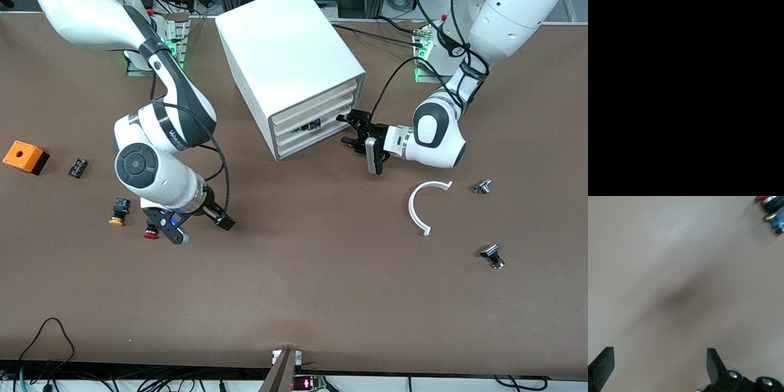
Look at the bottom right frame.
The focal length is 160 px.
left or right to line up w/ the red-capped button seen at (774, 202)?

Right.

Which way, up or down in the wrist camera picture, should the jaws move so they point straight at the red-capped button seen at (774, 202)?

Up.

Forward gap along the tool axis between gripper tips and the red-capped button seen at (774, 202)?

4.4 inches.

